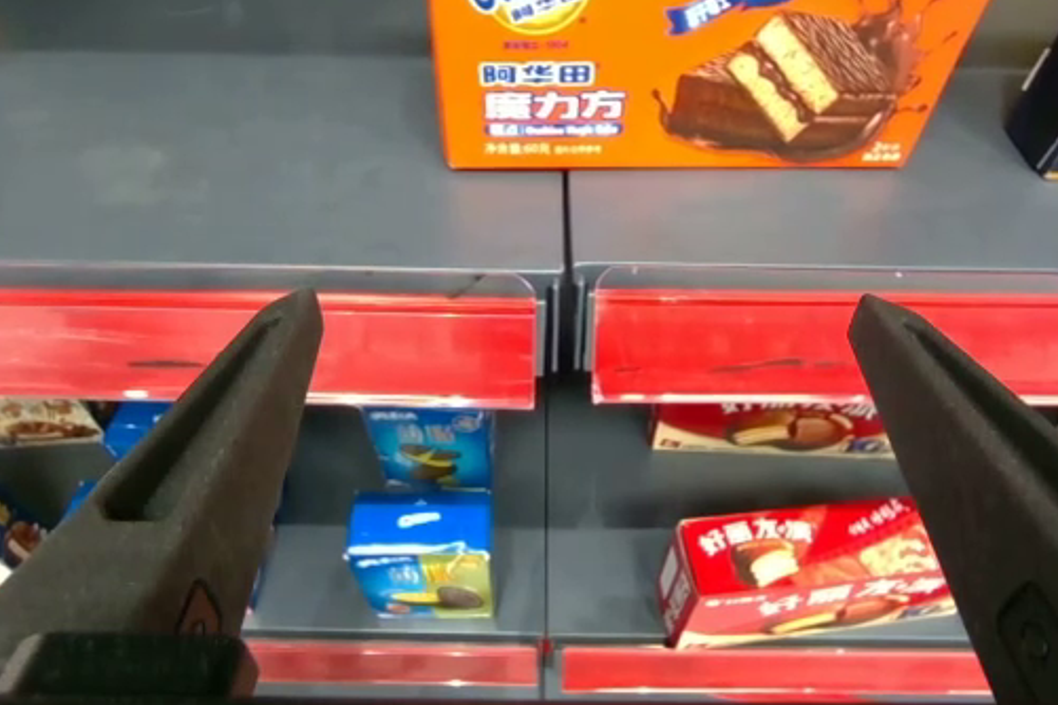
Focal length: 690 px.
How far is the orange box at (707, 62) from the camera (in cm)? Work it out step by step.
True size ≈ 17.9 cm
Endpoints: (438, 62), (955, 62)
Apparent size = 955 - 438 = 517 px
Depth = focal length * true size / apparent size = 690 * 17.9 / 517 = 23.9 cm
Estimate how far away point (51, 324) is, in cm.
23.1
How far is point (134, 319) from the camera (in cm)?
23.3
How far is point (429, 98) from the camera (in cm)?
30.1
